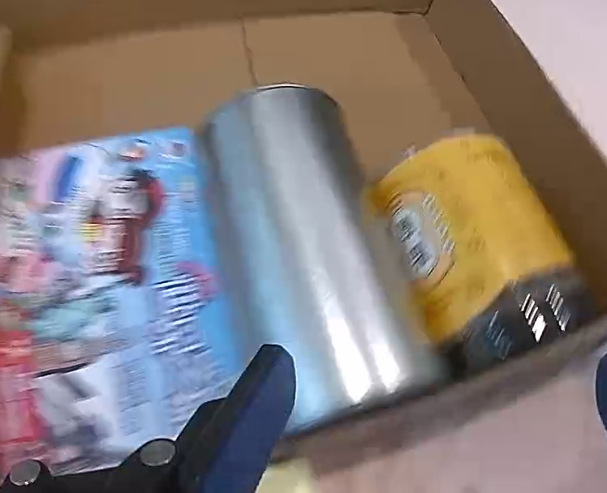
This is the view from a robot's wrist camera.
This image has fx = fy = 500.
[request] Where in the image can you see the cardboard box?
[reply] column 522, row 61
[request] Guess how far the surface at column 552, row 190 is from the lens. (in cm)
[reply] Around 30.9 cm.
